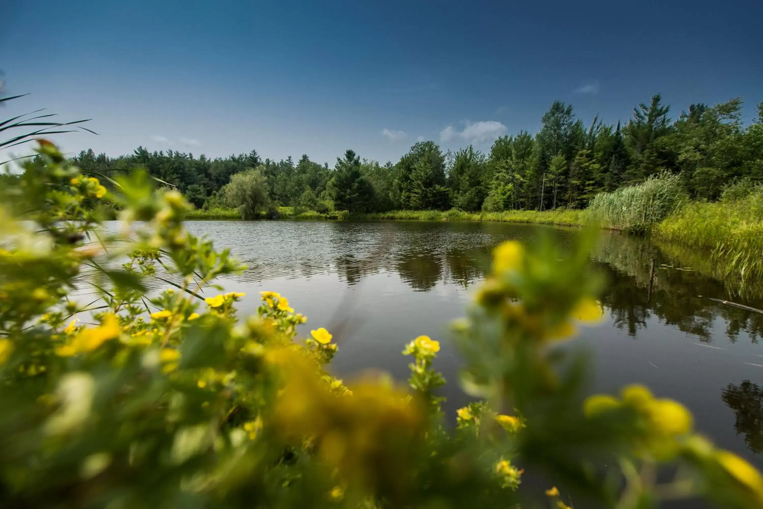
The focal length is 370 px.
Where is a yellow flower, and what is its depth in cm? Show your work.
Pixel: (91, 337)
Edge pixels: (59, 355), (118, 323)
Apparent size = sqrt((118 - 59)^2 + (355 - 323)^2) = 67 px
Physical size ≈ 2.8 cm
Distance from the camera = focal length * physical size / apparent size = 370 * 2.8 / 67 = 15.5 cm
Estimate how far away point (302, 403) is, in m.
0.151
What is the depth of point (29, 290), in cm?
16.1
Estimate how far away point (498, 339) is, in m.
0.151
